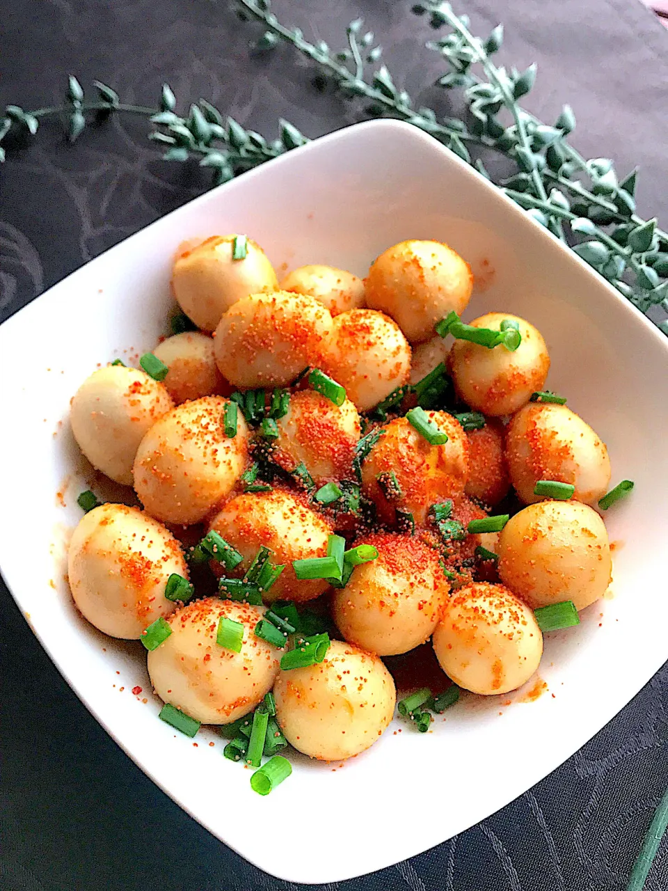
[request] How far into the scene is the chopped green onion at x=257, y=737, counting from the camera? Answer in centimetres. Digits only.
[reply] 31.3
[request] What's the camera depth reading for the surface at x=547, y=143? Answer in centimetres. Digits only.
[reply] 39.8
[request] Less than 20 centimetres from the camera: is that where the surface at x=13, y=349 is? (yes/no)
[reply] No.
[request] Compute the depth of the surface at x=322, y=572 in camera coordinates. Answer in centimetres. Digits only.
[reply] 31.7
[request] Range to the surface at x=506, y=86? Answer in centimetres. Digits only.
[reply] 40.8
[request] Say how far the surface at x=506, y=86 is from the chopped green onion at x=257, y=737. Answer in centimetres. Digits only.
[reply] 22.1
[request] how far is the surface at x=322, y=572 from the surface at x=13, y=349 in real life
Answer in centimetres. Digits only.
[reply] 10.0
